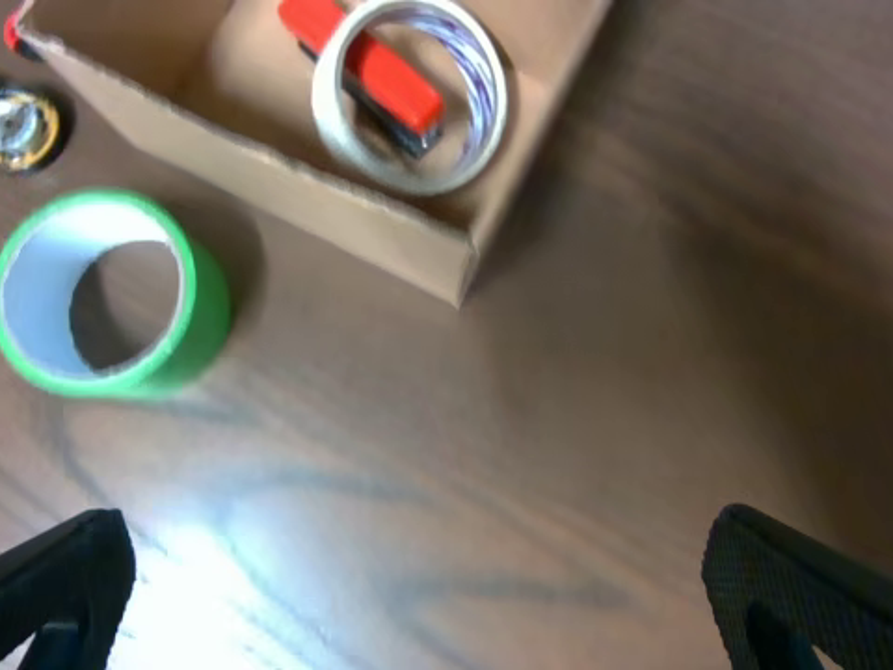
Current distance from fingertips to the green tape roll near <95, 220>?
245 mm
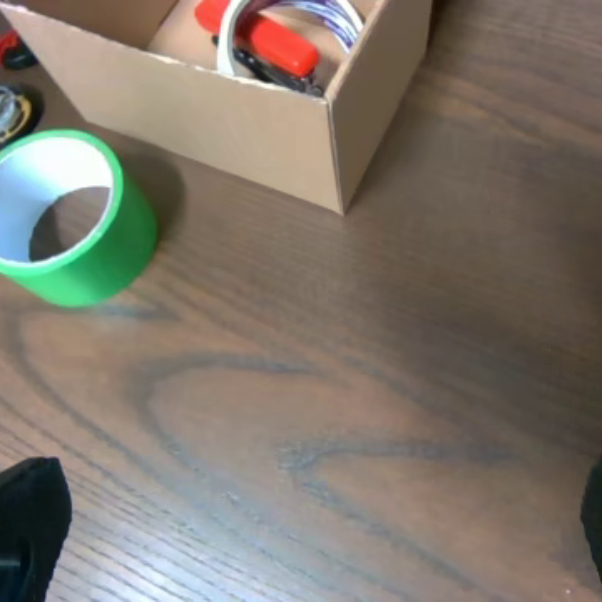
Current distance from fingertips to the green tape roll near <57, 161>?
294 mm
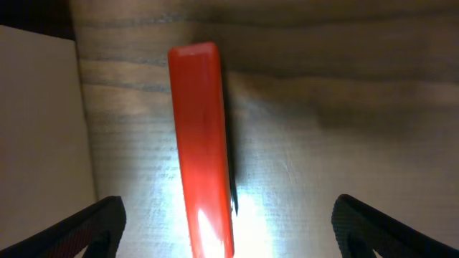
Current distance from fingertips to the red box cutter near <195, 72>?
60 mm
